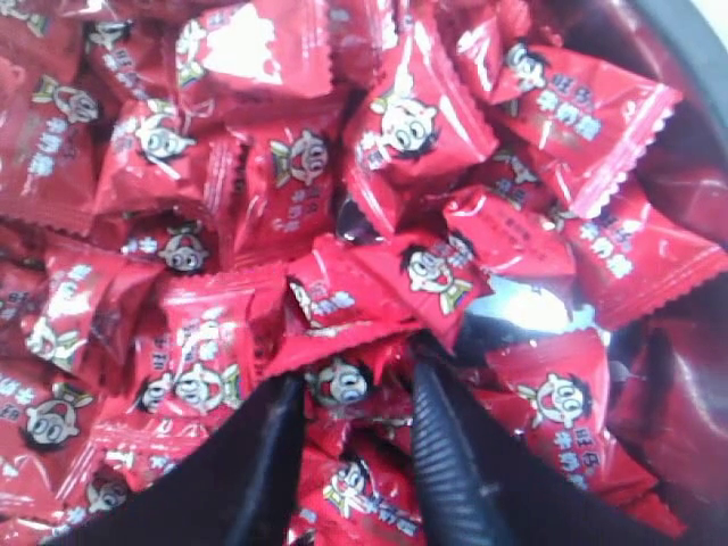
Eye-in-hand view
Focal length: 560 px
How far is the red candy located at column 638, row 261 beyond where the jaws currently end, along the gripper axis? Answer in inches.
0.5in

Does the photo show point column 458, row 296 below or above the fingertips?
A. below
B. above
B

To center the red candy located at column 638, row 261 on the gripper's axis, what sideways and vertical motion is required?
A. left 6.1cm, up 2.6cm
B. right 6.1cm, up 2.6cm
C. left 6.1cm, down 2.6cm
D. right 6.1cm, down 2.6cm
B

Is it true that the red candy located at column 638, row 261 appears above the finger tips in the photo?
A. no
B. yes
B

